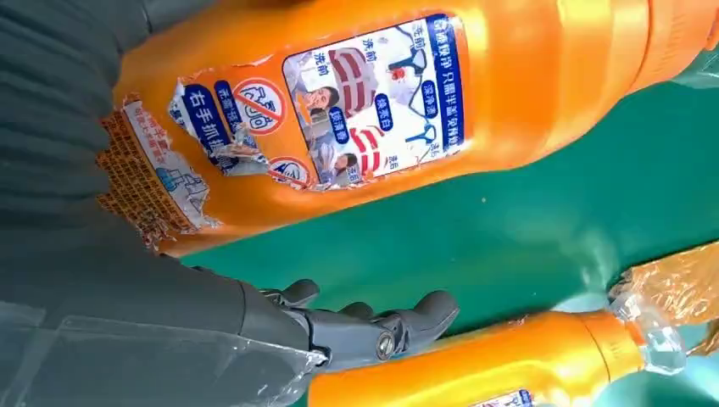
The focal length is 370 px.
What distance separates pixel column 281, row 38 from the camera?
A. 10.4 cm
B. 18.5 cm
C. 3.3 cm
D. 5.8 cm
A
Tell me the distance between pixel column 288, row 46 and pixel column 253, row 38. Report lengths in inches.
0.4 in
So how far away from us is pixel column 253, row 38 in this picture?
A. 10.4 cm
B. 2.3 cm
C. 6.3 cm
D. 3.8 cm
A
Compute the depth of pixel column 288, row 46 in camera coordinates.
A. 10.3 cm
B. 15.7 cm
A
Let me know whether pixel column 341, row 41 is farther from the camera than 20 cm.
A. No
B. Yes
A
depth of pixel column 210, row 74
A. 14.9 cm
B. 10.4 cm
B
